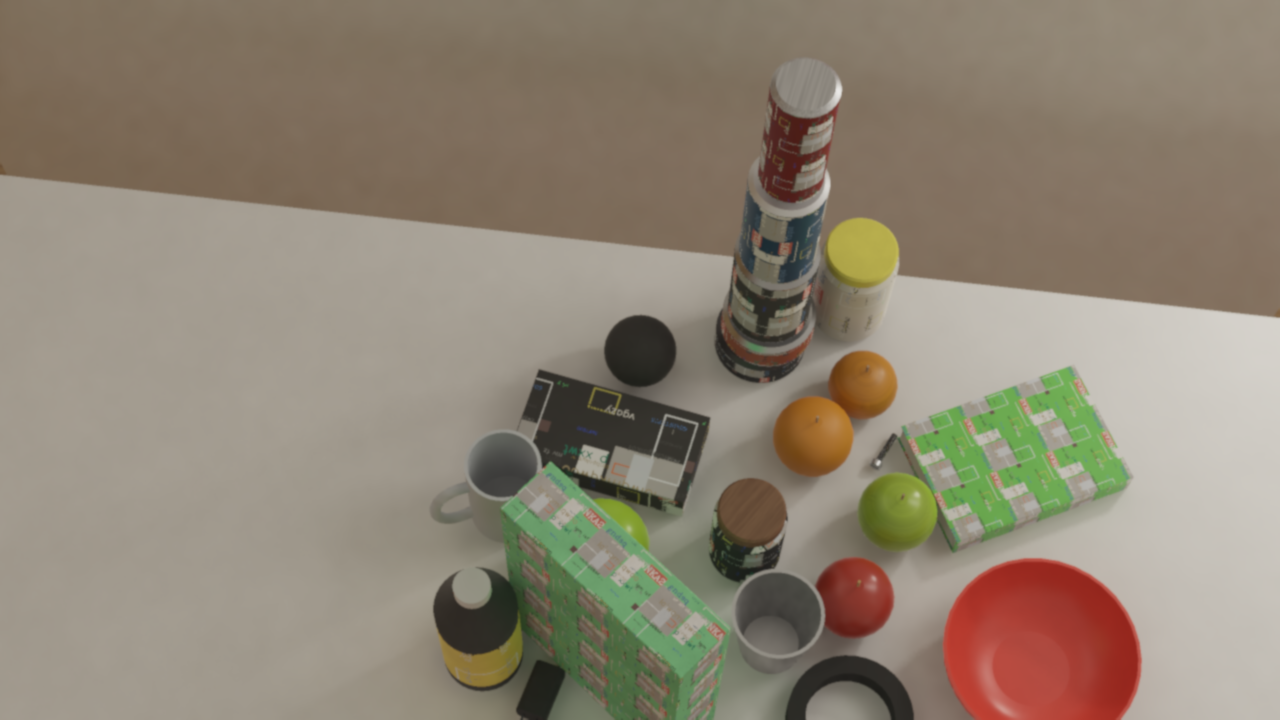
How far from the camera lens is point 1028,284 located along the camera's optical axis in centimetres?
228.4

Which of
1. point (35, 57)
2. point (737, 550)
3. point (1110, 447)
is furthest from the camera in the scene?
point (35, 57)

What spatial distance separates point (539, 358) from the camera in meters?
1.854

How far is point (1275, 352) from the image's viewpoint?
1870 millimetres

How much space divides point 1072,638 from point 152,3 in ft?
3.539

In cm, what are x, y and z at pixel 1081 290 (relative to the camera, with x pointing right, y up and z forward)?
(50.7, 8.0, 228.2)

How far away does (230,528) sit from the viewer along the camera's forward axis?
1776 millimetres

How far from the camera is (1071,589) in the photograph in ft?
5.689

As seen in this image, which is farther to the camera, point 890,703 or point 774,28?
point 774,28

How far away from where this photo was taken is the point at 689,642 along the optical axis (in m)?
1.451

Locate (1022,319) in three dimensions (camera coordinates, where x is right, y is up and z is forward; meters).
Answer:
(0.362, 0.038, 1.881)

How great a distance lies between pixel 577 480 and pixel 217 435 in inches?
13.13

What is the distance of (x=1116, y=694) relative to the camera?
1.696 m

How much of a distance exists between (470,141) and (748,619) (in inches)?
26.75

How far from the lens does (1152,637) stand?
1.747m

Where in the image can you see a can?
(798, 129)

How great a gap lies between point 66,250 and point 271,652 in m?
0.456

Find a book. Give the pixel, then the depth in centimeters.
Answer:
(1015, 458), 178.9 centimeters

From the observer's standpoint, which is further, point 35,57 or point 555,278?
point 35,57
